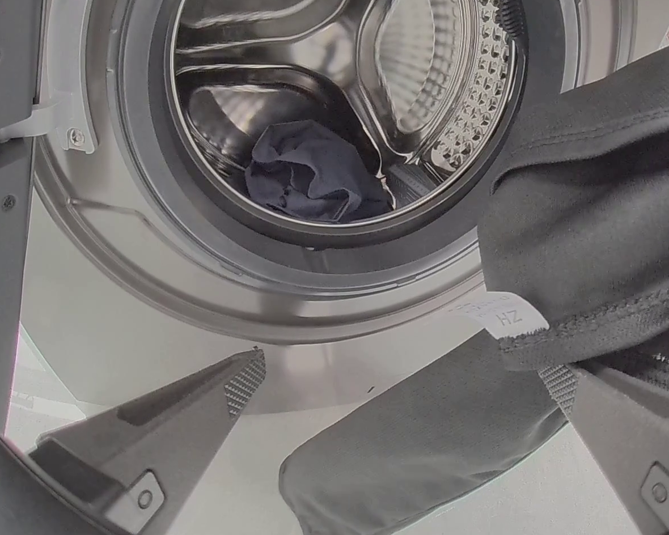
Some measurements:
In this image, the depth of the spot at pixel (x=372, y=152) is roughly 48 cm.
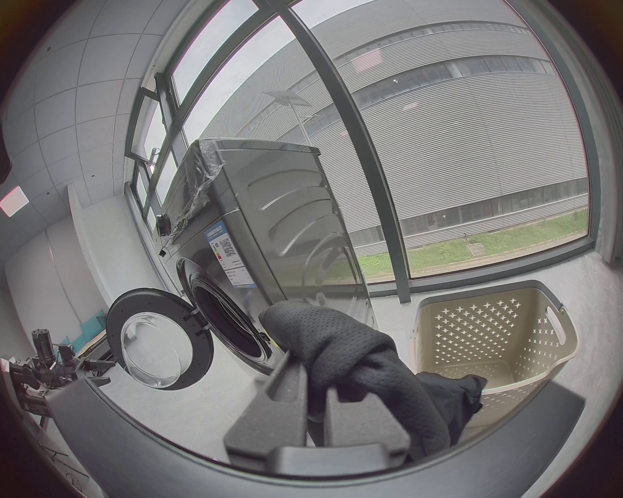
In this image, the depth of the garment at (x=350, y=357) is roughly 6 cm.
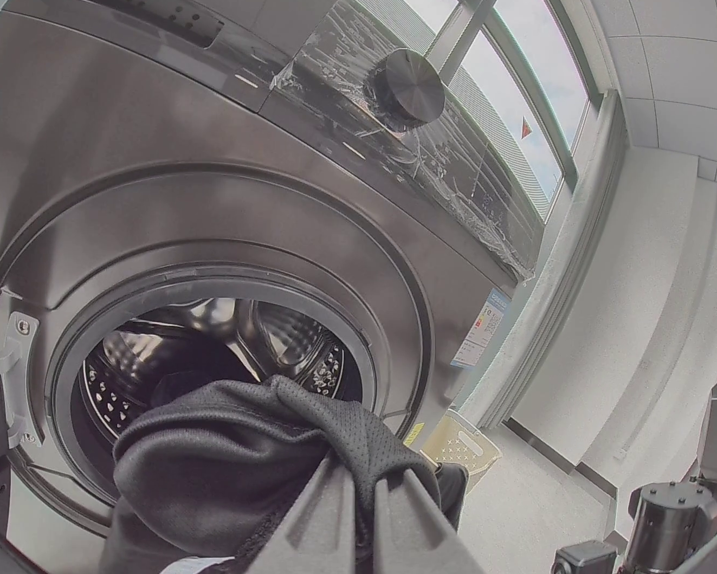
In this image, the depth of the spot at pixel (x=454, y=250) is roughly 27 cm.
